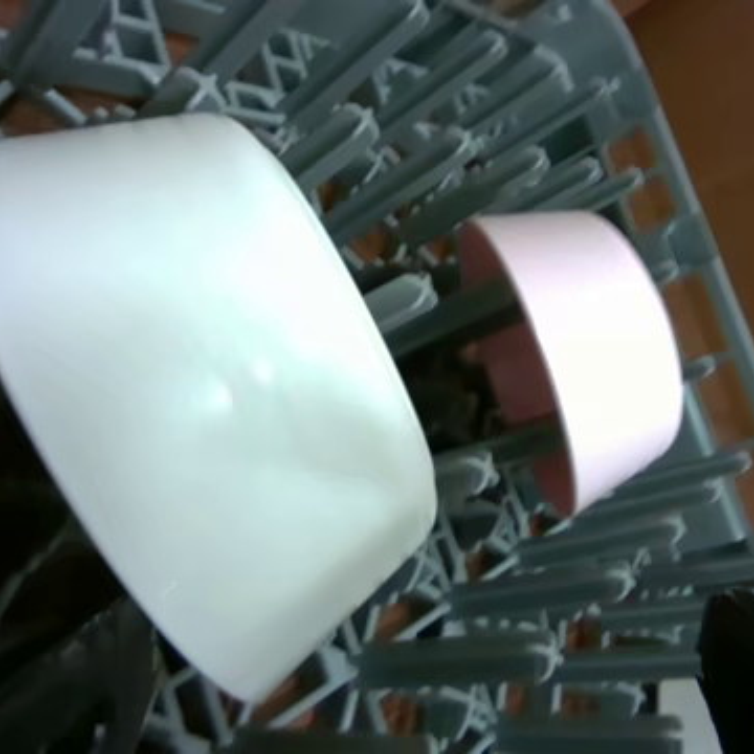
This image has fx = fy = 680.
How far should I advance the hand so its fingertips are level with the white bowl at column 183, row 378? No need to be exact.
That'd be 1cm.

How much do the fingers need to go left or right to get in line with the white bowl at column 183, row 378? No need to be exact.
Maybe 3cm left.

